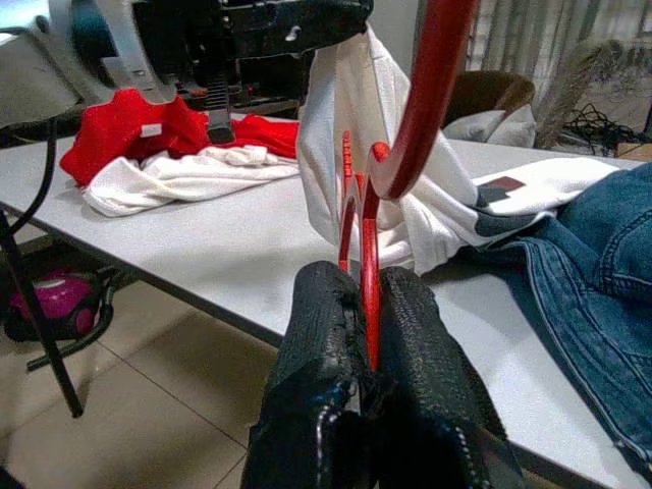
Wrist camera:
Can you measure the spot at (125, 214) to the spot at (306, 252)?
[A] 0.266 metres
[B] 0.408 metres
A
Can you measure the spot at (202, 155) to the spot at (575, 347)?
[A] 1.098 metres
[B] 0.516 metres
B
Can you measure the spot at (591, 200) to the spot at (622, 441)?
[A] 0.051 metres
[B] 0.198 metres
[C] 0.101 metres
B
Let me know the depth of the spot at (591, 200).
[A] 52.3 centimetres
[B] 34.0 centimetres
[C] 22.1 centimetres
B
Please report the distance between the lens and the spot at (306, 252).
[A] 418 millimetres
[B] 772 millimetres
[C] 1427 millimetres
A
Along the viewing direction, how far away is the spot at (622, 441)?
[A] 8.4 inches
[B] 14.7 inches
A
